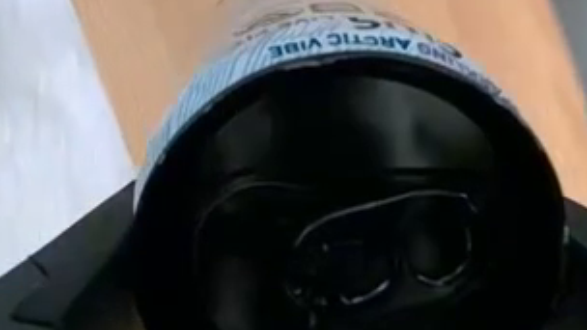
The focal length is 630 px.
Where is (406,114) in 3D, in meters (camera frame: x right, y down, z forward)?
(0.014, -0.006, 0.078)

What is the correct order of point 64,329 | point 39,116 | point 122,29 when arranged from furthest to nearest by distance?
1. point 39,116
2. point 122,29
3. point 64,329

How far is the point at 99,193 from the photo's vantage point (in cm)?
40.3

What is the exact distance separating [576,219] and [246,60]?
50 mm

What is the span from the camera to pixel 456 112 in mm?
78

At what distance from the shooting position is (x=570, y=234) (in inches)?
3.28

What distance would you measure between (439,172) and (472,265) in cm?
1.4

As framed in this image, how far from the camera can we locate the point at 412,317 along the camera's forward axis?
3.38 inches

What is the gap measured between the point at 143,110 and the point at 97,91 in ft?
0.516

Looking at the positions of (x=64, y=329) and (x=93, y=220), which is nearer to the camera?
(x=64, y=329)

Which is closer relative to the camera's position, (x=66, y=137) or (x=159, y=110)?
(x=159, y=110)

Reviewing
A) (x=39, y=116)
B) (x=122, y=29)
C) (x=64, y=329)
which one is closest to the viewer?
(x=64, y=329)

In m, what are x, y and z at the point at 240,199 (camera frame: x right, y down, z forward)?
(-0.007, 0.004, 0.080)

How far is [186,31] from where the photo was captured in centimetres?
25.8

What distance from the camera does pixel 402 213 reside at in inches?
3.19

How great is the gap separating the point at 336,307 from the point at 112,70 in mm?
199

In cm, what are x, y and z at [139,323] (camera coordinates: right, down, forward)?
(-2.1, 2.1, 8.6)

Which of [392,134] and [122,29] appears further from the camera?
[122,29]

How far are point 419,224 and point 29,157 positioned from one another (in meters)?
0.365

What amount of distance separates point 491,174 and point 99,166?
1.165ft

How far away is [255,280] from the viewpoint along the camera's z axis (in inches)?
3.29

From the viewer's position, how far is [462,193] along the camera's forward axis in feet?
0.265

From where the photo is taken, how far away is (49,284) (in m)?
0.069
